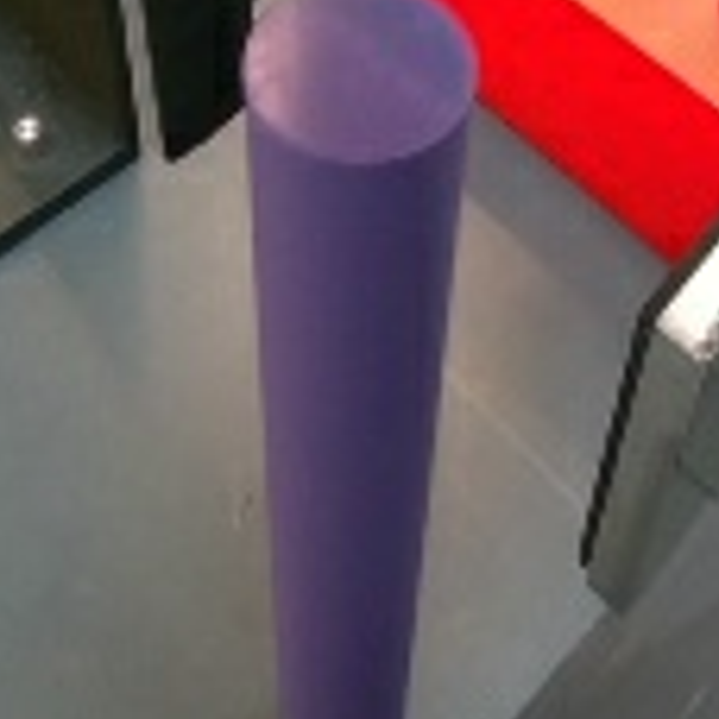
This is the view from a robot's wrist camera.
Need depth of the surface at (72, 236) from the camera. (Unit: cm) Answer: 34.1 cm
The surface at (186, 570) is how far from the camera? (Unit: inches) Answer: 10.7 in
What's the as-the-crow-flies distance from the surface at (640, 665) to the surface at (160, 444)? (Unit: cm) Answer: 14.7 cm
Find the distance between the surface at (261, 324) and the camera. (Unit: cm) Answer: 15.6 cm
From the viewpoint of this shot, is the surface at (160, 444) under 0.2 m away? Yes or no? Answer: no
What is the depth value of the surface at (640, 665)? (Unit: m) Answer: 0.228 m
